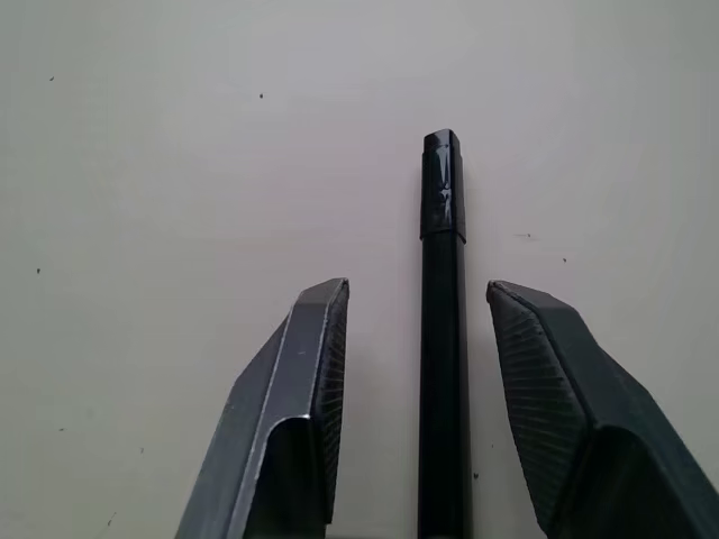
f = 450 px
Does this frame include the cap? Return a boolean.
True
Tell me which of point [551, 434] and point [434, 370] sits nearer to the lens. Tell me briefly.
It's point [551, 434].
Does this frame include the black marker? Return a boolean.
True
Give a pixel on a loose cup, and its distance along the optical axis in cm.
I don't see any loose cup in this image.
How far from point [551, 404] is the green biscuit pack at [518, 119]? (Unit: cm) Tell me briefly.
I don't see a green biscuit pack.
